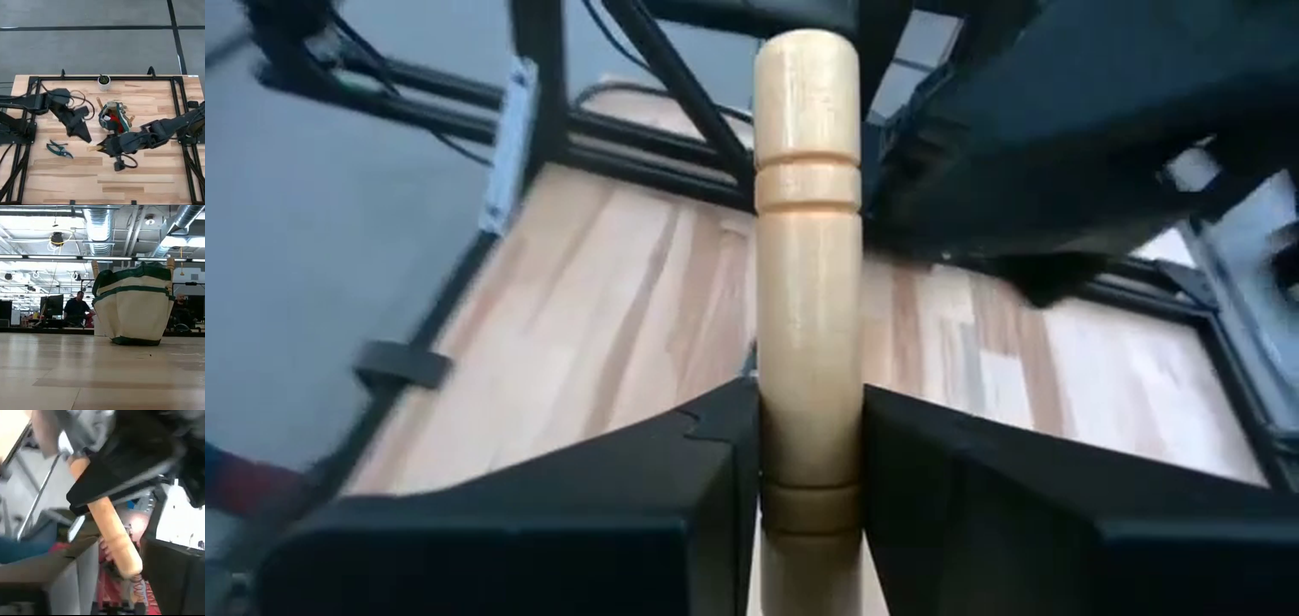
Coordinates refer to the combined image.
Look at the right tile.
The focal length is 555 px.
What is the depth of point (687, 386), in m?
0.438
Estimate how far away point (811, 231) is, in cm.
8.1
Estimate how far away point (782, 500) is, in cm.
8.9
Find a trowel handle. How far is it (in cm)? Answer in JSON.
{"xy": [805, 257], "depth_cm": 8.2}
